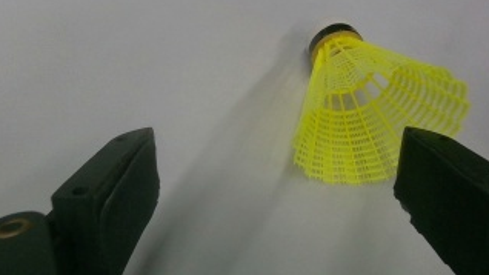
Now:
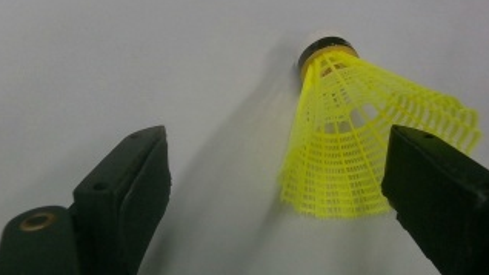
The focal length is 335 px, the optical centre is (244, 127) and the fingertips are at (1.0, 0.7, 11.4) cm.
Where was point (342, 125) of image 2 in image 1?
[347, 103]
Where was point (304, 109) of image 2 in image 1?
[314, 86]
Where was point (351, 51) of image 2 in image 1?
[357, 36]
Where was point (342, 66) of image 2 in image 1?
[349, 48]
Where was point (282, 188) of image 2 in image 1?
[293, 156]
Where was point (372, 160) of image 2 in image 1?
[375, 135]
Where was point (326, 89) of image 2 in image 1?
[335, 68]
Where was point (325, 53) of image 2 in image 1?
[334, 37]
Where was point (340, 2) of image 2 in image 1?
out of view
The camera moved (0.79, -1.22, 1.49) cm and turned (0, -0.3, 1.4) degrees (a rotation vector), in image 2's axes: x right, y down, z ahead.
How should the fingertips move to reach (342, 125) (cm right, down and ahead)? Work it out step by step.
Match in image 1: (347, 103)
Lens distortion: small
Without the rotation = (347, 103) rotated by (0, 0.3, -1.4) degrees = (348, 100)
Parallax in y = 100 - 125 = -25 px
Pixels from centre = 100 - 127 = -27 px
Depth = (focal length × move down - pixels from centre × move ahead) / parallax = (335 × (-1.22) - (-27) × 1.49) / (-25) = (-408.7 - (-40.23)) / (-25) = -368.47 / (-25) = 14.7 cm
Right of the camera = (x - centre x) × depth / focal length = (342 - 244) × 14.7 / 335 = 4.3 cm
Down from the camera = (y - centre y) × depth / focal length = (125 - 127) × 14.7 / 335 = -0.1 cm
Offset = (right, down, depth) - fingertips = (4.3, -0.1, 14.7) - (1.0, 0.7, 11.4) = (3.3, -0.8, 3.3) cm
Would the fingertips close on that exact spot? no
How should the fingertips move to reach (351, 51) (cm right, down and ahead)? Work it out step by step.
Match in image 1: (357, 36)
Lens distortion: small
Without the rotation = (357, 36) rotated by (0, 0.3, -1.4) degrees = (357, 33)
Parallax in y = 33 - 51 = -18 px
Pixels from centre = 33 - 127 = -94 px
Depth = (focal length × move down - pixels from centre × move ahead) / parallax = (335 × (-1.22) - (-94) × 1.49) / (-18) = (-408.7 - (-140.06)) / (-18) = -268.64 / (-18) = 14.9 cm
Right of the camera = (x - centre x) × depth / focal length = (351 - 244) × 14.9 / 335 = 4.8 cm
Down from the camera = (y - centre y) × depth / focal length = (51 - 127) × 14.9 / 335 = -3.4 cm
Offset = (right, down, depth) - fingertips = (4.8, -3.4, 14.9) - (1.0, 0.7, 11.4) = (3.8, -4.1, 3.5) cm
Would the fingertips close on that exact spot? no
